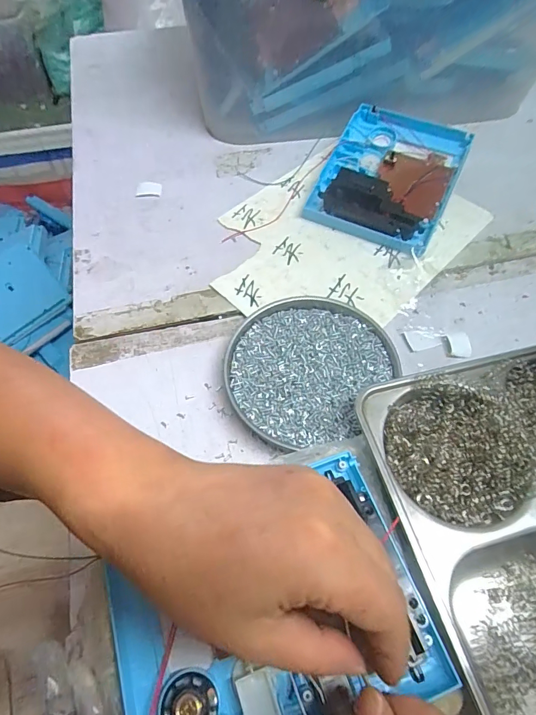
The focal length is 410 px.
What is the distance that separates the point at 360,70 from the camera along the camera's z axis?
1.566 feet

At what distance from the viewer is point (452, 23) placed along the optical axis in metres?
0.455

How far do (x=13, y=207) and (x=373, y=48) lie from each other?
96.9 centimetres

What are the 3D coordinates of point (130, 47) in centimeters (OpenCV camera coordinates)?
(-21.3, -48.0, 63.9)

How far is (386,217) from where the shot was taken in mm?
406

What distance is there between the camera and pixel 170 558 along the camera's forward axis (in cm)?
15.3

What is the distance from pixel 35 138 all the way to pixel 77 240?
0.759 metres

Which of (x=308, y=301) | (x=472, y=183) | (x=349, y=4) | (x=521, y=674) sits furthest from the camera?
(x=472, y=183)

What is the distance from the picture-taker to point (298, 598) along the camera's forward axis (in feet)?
0.476

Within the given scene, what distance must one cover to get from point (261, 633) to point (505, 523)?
18.1cm

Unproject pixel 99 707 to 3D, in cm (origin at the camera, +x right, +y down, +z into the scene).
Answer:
(-8.8, 18.2, 21.4)

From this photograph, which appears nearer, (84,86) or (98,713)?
(98,713)

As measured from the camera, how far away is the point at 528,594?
260mm

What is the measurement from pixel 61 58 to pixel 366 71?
5.795 ft

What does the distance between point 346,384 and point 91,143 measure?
456mm

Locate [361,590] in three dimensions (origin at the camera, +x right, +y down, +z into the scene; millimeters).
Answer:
(33, 82, 146)

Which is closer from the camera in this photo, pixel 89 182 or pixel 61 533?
pixel 61 533

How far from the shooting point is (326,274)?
1.311 feet

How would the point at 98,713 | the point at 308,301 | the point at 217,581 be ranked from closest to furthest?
1. the point at 217,581
2. the point at 98,713
3. the point at 308,301

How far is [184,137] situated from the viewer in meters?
0.527

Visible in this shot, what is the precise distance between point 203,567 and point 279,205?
393 millimetres

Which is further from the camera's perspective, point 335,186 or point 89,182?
point 89,182

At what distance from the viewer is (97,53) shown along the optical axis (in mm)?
638
